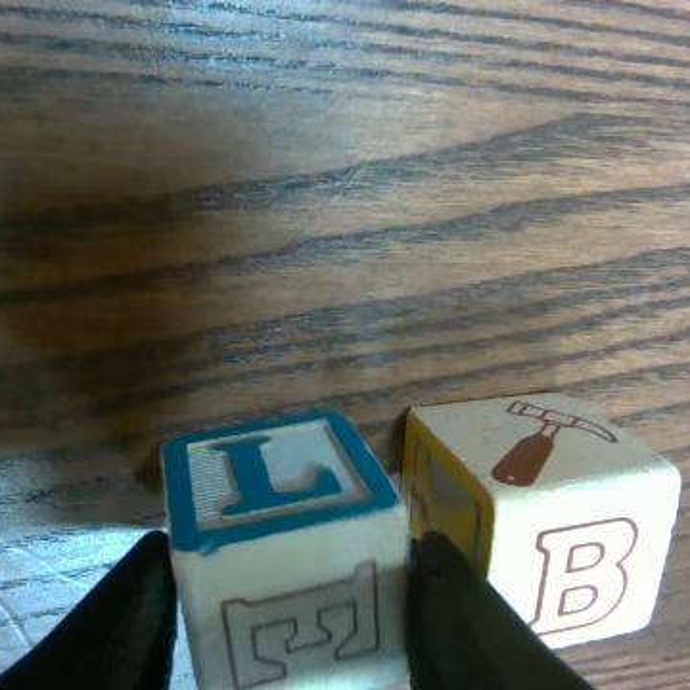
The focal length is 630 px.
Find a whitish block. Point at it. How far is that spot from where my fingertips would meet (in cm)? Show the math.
Where the fingertips would meet: at (279, 566), depth ~ 9.5 cm
Whitish block: at (280, 501), depth ~ 7.8 cm
Forward = object depth - fingertip depth = 7.8 - 9.5 = -1.7 cm
Right of the fingertips ~ 0.0 cm
Down from the fingertips ~ -1.4 cm
Total distance = sqrt(forward**2 + right**2 + down**2) = sqrt((-1.7)**2 + 0.0**2 + (-1.4)**2) = 2.2 cm
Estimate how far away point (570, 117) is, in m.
0.098
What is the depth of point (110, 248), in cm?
8.8
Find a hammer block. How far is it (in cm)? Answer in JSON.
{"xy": [541, 487], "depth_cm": 8.3}
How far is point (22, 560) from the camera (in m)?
0.102
